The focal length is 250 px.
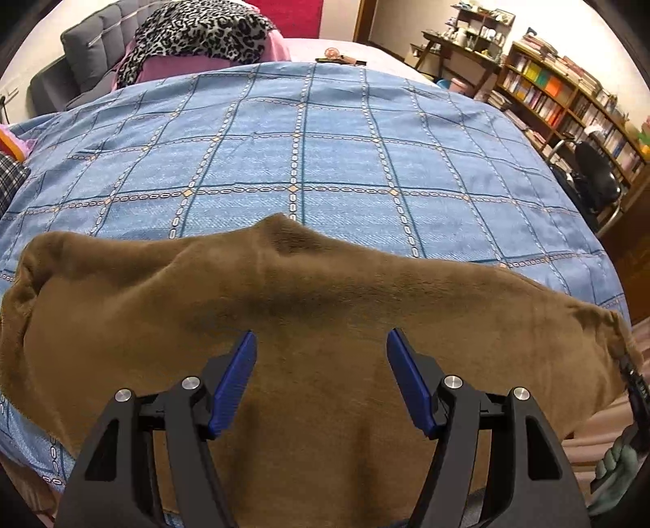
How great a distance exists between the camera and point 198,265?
17.9 centimetres

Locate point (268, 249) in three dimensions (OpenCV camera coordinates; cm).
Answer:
(-4.1, -1.5, 19.1)

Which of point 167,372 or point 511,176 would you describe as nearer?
point 167,372

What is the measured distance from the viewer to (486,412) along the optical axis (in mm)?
62

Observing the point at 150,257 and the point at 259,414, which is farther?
the point at 150,257

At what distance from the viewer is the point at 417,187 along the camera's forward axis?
12.65 inches

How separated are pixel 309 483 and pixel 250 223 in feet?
0.787

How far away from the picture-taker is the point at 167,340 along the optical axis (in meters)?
0.153

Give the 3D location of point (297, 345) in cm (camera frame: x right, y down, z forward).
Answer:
(-1.6, 5.2, 16.3)

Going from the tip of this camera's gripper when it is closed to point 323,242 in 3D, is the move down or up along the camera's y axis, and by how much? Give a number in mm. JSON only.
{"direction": "up", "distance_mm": 56}

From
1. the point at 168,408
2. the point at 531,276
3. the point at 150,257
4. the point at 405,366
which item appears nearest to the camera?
the point at 168,408

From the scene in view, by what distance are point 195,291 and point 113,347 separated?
92mm

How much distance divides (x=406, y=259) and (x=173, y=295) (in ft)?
0.615

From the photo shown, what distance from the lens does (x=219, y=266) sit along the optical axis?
179 millimetres

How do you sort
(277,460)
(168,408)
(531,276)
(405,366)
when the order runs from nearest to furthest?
(168,408), (405,366), (277,460), (531,276)

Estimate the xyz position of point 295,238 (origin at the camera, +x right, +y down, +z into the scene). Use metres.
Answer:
(-0.021, -0.025, 0.200)

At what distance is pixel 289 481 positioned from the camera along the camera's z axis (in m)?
0.118

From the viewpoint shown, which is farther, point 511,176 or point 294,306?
point 511,176

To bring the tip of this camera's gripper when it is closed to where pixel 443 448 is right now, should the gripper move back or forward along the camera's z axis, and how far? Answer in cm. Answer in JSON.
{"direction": "back", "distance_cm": 8.3}

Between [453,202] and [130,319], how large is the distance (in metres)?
0.405

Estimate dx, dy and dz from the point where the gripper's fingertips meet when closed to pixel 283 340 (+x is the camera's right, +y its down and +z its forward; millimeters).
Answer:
(-25, 13, 33)

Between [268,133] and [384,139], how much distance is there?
19.2 centimetres

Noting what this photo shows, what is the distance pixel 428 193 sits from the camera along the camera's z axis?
0.319 m

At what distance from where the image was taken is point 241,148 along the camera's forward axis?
12.50 inches

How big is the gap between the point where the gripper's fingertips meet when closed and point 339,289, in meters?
0.054

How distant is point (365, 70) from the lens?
501mm

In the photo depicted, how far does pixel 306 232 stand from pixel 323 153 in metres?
0.187
